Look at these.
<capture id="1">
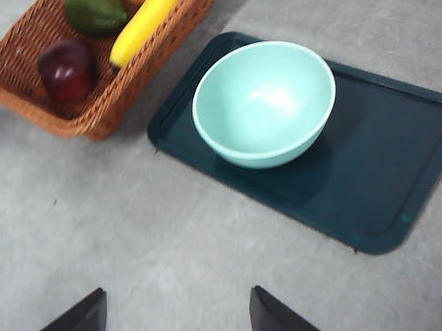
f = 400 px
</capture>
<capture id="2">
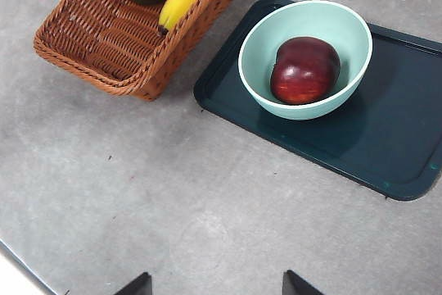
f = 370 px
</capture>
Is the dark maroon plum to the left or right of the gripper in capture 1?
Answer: left
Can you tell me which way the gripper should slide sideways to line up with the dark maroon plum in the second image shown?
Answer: right
